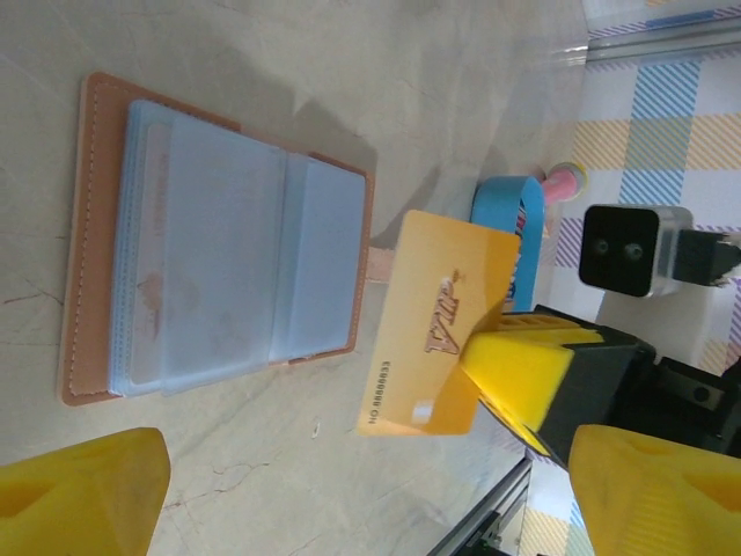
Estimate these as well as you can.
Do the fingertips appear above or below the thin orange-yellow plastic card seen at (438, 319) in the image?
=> Below.
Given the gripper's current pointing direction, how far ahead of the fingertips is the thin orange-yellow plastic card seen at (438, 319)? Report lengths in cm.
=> About 8.0 cm.
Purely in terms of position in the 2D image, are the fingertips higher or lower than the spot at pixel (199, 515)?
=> Higher.
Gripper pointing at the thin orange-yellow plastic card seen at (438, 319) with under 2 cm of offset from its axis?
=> No.
